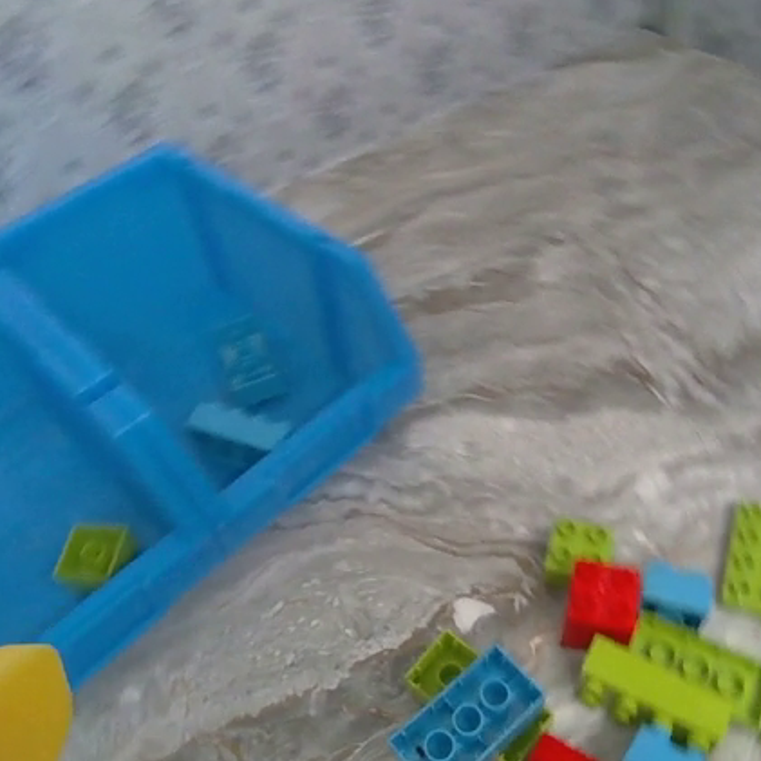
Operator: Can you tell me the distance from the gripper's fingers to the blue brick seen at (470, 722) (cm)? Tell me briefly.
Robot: Estimated at 23.2 cm.
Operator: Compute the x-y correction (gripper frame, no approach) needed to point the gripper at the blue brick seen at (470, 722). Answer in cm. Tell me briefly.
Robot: You'd move 2.5 cm right and 17.6 cm down.
